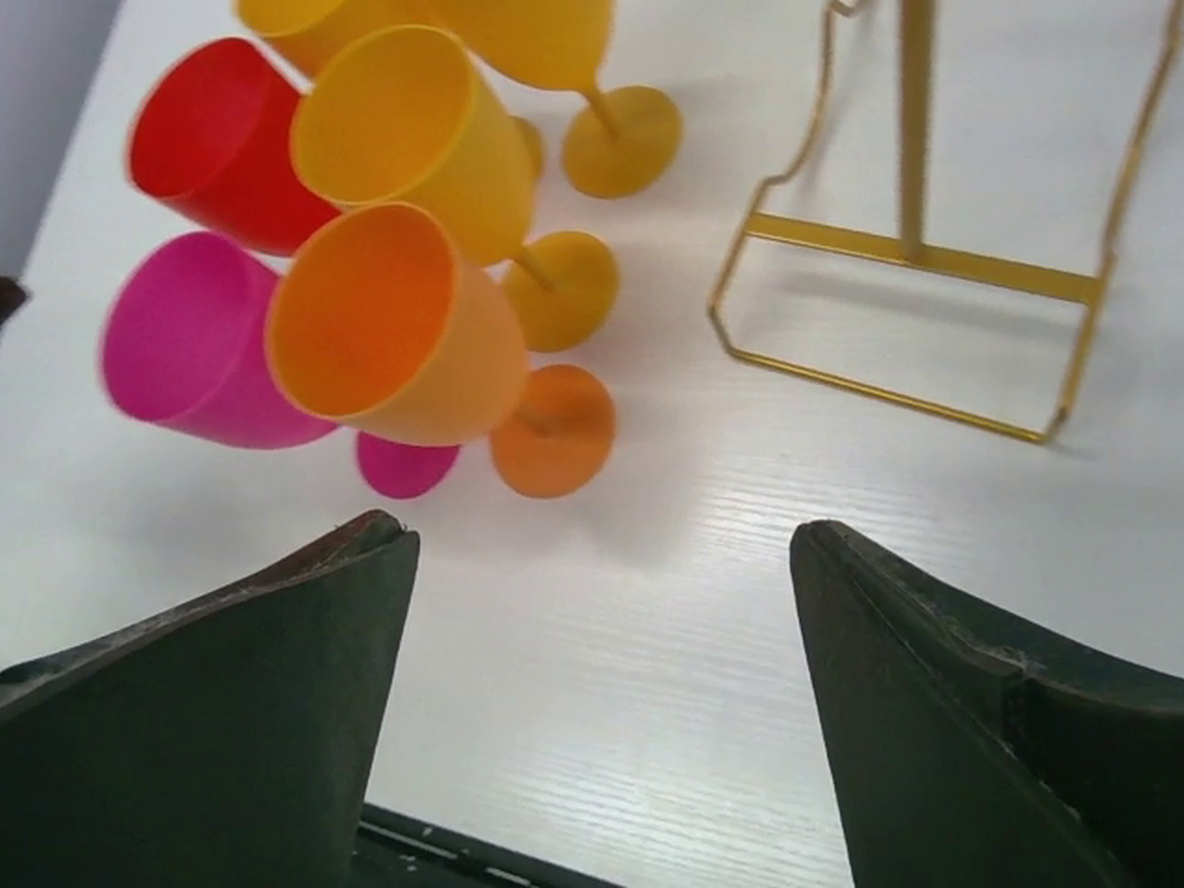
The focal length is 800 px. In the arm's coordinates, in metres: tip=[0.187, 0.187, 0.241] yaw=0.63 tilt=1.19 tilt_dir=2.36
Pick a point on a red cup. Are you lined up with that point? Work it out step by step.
Red cup: pixel (213, 121)
Where the gripper would land if lowered vertically: (800, 622)
Gap right in the image ≈ -0.241 m
Gap up in the image ≈ 0.229 m
Image right, in the arm's axes = (cos(yaw), sin(yaw)) = (cos(0.63), sin(0.63)) = (0.808, 0.589)
Image up, in the arm's axes = (-sin(yaw), cos(yaw)) = (-0.589, 0.808)
Move = gap right × image right + gap up × image up = -0.241 × (0.808, 0.589) + 0.229 × (-0.589, 0.808) = (-0.330, 0.043) m
New position = tip + move = (0.187, 0.187) + (-0.330, 0.043) = (-0.143, 0.230) m
Distance to move = √((-0.330)² + 0.043²) = 0.333 m
Lined up (within 0.02 m)? 0.333 ≥ 0.02, so no
